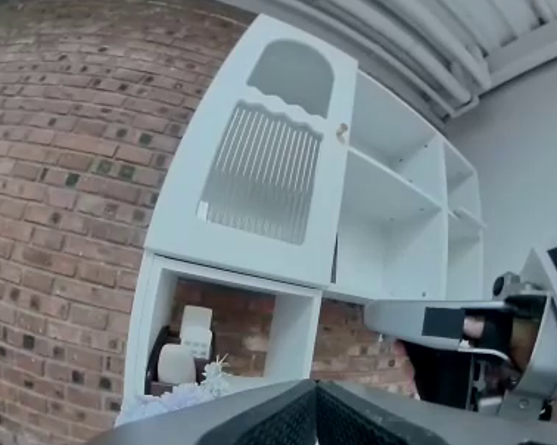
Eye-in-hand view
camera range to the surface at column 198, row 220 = 12.8 in
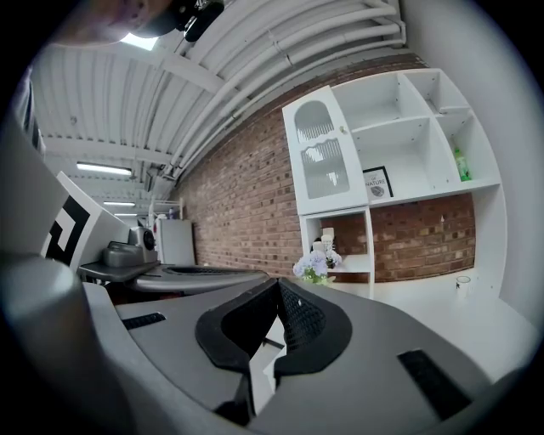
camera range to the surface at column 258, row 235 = 44.5 in
